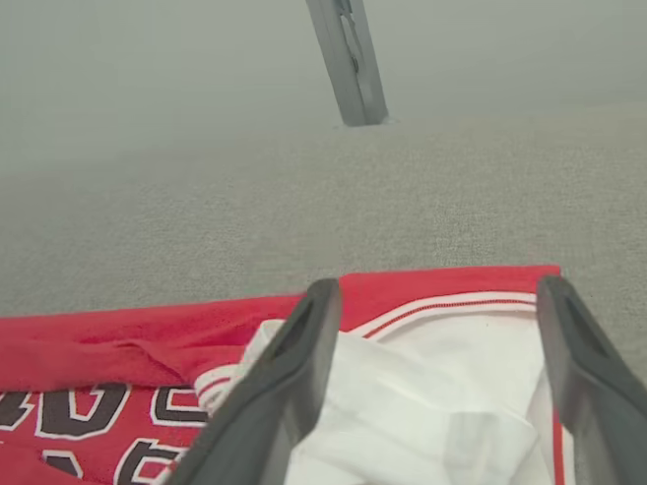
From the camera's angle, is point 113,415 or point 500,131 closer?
point 113,415

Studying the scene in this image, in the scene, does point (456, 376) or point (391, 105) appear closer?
point (456, 376)

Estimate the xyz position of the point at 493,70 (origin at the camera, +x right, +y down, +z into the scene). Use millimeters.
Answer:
(229, -236, 617)

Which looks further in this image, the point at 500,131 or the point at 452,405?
the point at 500,131

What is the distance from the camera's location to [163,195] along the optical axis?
0.431 metres

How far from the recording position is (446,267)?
256mm

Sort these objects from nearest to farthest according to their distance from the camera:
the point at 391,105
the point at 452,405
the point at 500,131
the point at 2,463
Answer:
the point at 452,405
the point at 2,463
the point at 500,131
the point at 391,105

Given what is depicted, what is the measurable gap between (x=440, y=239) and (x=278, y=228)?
114mm

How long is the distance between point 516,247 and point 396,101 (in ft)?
1.651

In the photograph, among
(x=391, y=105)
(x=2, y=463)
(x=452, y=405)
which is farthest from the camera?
(x=391, y=105)

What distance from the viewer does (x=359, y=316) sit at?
224mm

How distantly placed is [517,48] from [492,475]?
0.579 m

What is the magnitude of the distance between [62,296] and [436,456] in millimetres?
281

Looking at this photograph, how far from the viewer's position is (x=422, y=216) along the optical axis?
0.979ft

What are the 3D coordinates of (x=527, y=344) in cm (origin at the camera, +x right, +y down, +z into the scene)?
(7.9, 4.1, 18.2)

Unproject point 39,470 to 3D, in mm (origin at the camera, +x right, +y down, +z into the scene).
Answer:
(-114, 93, 229)

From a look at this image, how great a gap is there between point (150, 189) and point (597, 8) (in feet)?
1.754

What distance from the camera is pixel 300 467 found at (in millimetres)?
182

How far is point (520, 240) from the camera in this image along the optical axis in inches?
10.00

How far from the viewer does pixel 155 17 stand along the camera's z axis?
71.7 centimetres

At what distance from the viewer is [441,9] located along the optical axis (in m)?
0.592

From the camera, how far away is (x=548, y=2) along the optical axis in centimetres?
53.5

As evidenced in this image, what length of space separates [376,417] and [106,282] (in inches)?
9.19
